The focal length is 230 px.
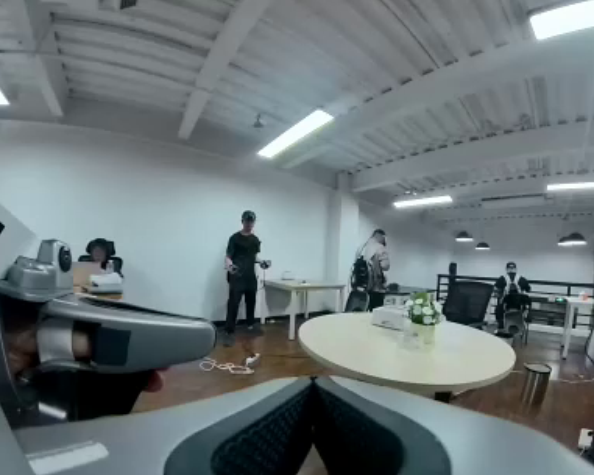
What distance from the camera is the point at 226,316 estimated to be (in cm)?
296.8

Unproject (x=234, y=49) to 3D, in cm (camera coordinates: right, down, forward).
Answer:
(-52.1, -153.1, 164.3)

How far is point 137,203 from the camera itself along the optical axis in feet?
9.42

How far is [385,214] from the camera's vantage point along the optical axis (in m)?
5.60

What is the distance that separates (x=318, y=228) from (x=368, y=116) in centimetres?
242.7

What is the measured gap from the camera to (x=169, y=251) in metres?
3.09

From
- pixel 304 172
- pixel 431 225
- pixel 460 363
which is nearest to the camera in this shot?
pixel 460 363

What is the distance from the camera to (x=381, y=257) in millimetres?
2705

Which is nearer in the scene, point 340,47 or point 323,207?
point 340,47

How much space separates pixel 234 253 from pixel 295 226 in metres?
1.51

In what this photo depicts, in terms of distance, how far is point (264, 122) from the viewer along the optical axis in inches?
127.15

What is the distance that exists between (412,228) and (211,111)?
5.24m

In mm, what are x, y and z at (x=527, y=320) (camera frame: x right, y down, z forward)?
(3689, 1246, 2613)

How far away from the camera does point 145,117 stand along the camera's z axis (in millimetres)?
2863

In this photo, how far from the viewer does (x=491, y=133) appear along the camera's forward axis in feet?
8.28

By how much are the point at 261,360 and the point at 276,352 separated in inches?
10.39

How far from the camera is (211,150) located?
3431mm

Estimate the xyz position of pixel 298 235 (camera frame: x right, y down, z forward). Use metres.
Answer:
(0.028, -0.031, 4.297)

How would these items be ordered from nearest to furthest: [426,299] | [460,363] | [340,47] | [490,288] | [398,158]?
[460,363] < [426,299] < [490,288] < [340,47] < [398,158]

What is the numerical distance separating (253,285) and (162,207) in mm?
1655

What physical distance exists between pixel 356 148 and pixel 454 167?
1596 mm

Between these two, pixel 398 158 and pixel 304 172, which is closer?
pixel 398 158

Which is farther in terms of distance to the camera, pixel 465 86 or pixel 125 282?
pixel 125 282
